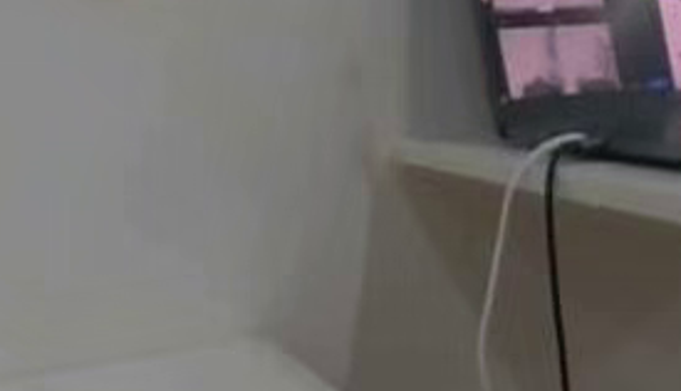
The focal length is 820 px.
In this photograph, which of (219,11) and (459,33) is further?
(459,33)

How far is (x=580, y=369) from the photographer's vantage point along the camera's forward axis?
2.674 feet

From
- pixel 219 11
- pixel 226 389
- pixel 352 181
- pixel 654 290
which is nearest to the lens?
pixel 226 389

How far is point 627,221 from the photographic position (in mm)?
813

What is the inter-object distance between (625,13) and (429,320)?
1.024 ft

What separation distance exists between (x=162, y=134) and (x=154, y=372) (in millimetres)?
191

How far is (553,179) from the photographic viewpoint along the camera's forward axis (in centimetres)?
54.3

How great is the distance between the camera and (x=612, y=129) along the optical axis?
633 mm

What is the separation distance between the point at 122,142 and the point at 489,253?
0.37m

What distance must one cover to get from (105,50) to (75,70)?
2.8 cm

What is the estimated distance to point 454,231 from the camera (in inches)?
30.94

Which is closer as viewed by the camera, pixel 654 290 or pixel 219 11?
pixel 219 11

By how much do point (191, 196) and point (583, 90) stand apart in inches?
12.87

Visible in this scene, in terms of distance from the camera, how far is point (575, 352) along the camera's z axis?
81.0cm

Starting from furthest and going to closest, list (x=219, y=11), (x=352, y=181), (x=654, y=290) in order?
1. (x=654, y=290)
2. (x=352, y=181)
3. (x=219, y=11)

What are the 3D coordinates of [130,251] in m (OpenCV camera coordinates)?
(-0.173, 0.045, 0.650)

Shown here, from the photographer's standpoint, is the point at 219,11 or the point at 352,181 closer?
the point at 219,11

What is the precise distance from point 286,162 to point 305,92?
2.38 inches

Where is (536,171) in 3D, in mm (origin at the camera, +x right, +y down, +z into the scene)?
(123, -14, 556)

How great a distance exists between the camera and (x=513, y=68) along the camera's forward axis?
0.68 m

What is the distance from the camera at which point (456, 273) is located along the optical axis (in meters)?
0.80

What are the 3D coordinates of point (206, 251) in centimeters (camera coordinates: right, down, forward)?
(-11.4, 4.7, 68.2)

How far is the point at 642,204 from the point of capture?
1.569 ft
